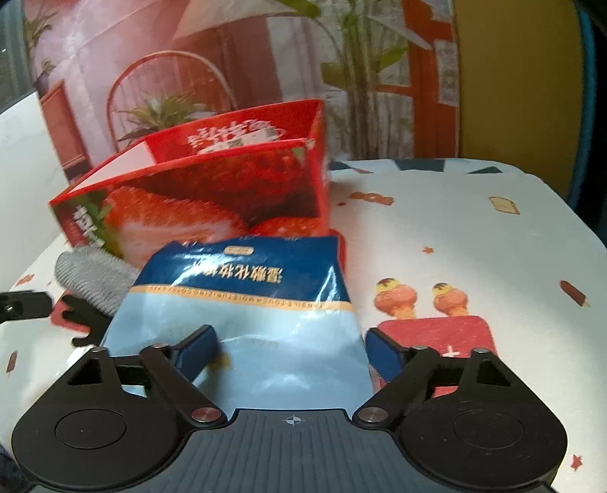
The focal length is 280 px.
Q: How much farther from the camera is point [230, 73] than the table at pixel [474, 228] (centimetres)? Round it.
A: 26 centimeters
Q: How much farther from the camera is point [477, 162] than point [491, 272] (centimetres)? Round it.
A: 22 centimeters
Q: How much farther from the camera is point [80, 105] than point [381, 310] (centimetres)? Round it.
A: 39 centimeters
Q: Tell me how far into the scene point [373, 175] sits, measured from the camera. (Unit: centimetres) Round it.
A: 43 centimeters
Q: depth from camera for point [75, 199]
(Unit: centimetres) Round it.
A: 23 centimeters
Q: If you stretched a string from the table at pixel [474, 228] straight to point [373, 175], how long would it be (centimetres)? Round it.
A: 20 centimeters
